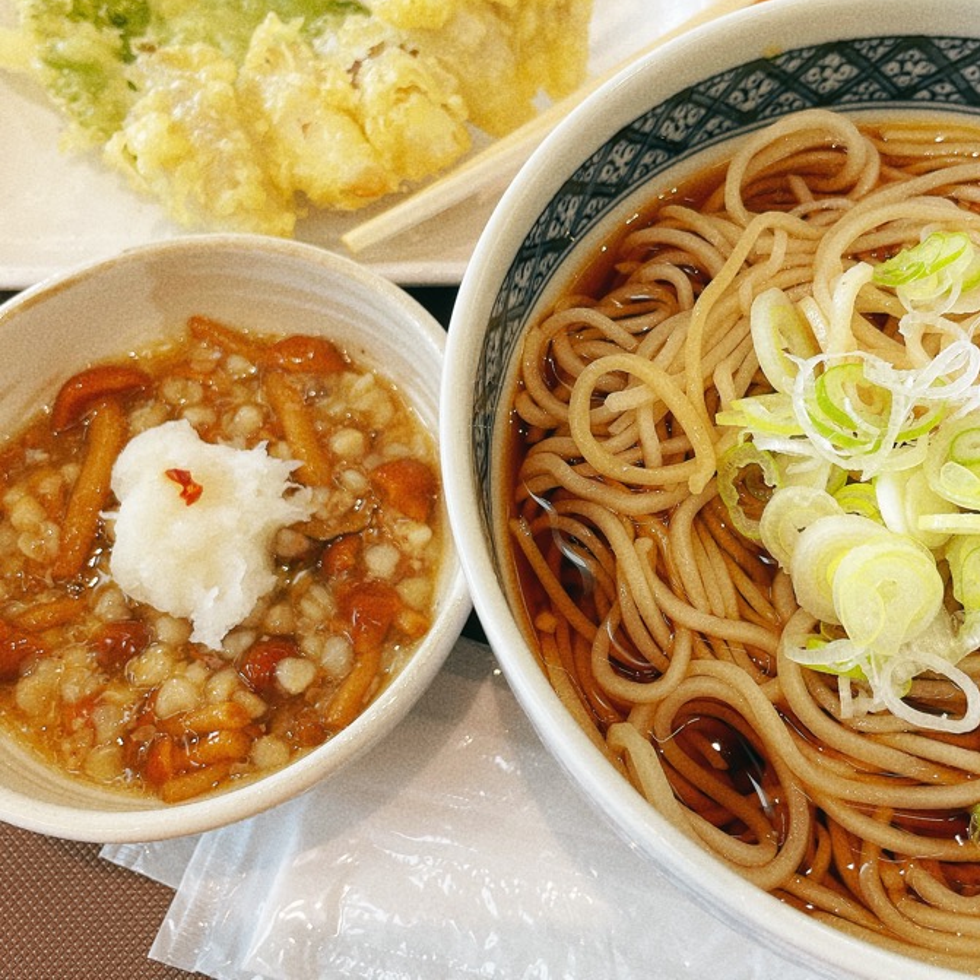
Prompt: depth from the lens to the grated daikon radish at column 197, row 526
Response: approx. 32.8 cm

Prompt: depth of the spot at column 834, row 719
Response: approx. 27.7 cm

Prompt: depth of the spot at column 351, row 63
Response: approx. 40.0 cm

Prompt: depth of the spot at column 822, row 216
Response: approx. 31.3 cm

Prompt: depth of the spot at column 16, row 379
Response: approx. 35.5 cm

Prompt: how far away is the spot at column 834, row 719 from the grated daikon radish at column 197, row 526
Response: approx. 13.9 cm

